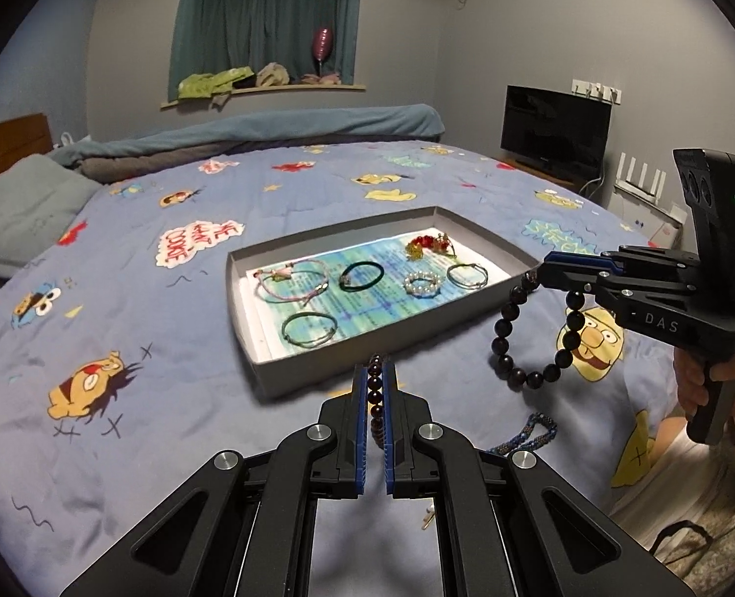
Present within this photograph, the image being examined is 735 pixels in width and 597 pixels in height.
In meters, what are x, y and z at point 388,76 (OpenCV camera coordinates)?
(0.159, -1.874, 2.044)

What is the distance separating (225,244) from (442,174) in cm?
58.7

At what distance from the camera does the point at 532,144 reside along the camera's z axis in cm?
139.2

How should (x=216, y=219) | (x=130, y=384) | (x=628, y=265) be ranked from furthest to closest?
1. (x=216, y=219)
2. (x=130, y=384)
3. (x=628, y=265)

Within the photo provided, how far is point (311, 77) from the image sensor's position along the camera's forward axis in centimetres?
211.2

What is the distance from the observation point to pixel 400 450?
0.070 m

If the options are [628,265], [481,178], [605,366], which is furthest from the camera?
[481,178]

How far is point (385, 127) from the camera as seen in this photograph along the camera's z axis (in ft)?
3.864

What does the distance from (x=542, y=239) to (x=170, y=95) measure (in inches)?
94.78

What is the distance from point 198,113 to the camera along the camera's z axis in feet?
5.402

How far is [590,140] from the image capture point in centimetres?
103.6

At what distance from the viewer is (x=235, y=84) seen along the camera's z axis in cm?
164.5

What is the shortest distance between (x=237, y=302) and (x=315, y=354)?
121 millimetres

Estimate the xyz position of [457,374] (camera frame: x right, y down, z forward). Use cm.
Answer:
(6.9, 5.9, 22.1)

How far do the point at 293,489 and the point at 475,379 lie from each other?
7.63 inches

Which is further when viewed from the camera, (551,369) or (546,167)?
(546,167)

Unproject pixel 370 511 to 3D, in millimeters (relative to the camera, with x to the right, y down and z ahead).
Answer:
(1, 126, 147)

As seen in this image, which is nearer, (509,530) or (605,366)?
(509,530)

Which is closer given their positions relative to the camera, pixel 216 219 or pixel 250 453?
pixel 250 453

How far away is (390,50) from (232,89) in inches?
52.03

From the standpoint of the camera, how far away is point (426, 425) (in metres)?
0.076

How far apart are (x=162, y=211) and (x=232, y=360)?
0.510m

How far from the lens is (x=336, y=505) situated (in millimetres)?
148
